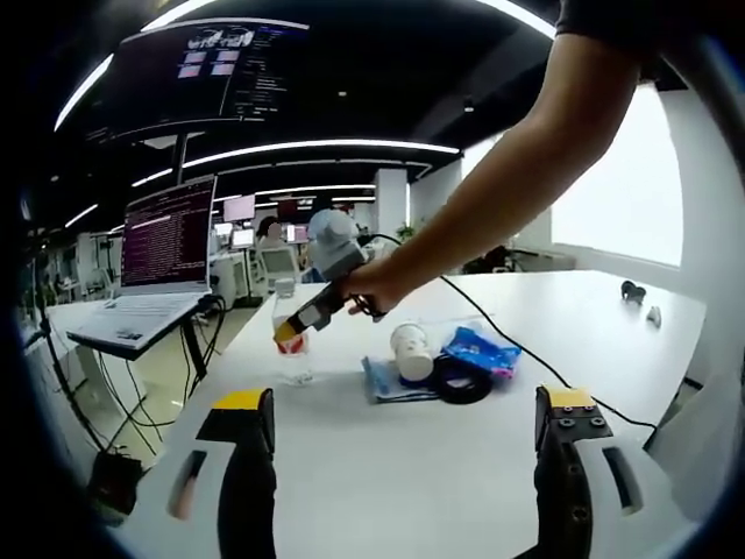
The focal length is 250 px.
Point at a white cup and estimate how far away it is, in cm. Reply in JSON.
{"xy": [410, 346], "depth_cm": 37.6}
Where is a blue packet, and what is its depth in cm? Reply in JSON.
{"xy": [467, 346], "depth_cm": 42.4}
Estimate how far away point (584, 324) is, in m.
0.581
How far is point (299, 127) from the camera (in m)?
3.181
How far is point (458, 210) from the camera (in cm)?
26.5
